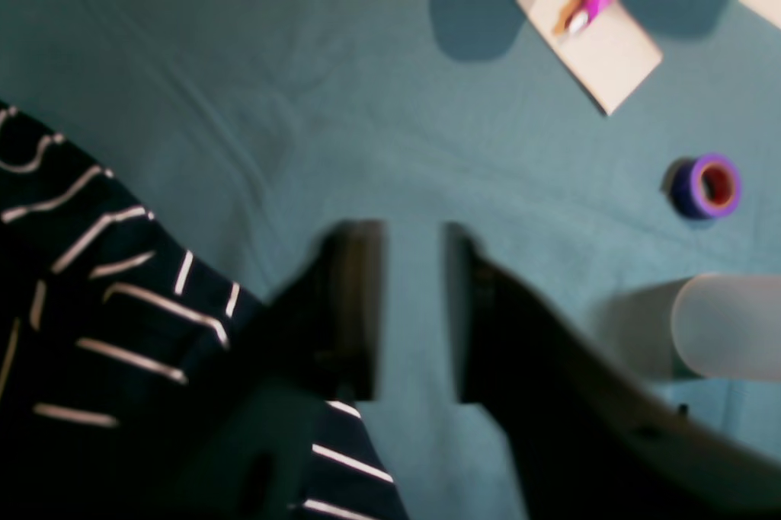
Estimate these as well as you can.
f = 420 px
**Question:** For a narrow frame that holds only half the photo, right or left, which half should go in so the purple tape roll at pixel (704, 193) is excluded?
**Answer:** Left

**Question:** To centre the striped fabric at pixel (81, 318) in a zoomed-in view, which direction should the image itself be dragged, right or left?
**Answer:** Right

